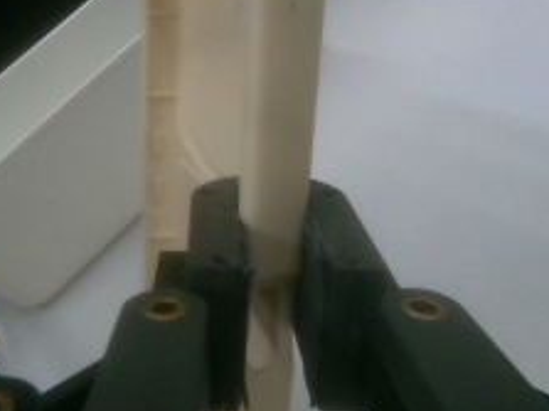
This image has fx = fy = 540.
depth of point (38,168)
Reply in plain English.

The camera is separated from point (38,168) by 10.6 inches.

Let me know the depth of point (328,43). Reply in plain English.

By my estimate, point (328,43) is 14.6 inches from the camera.

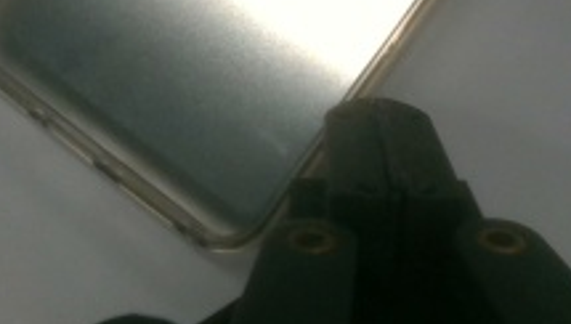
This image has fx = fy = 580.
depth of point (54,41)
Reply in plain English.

The camera is separated from point (54,41) by 4.8 inches.

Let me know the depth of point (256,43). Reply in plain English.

By my estimate, point (256,43) is 4.6 inches from the camera.

